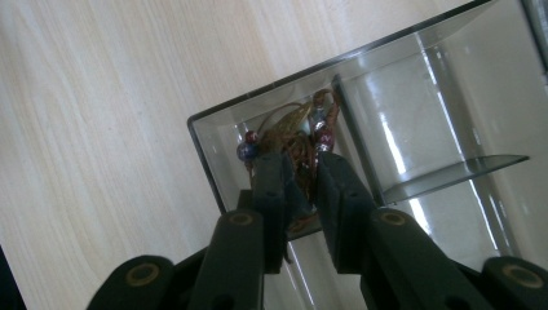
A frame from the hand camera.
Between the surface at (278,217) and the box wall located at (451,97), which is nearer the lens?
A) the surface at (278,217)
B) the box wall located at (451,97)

A

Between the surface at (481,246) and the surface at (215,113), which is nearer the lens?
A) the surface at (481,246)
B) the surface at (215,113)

B

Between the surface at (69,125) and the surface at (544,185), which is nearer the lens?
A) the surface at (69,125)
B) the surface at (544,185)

B

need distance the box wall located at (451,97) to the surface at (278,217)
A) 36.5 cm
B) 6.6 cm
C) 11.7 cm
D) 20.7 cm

C

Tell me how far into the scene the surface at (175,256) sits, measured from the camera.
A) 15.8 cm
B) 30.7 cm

A

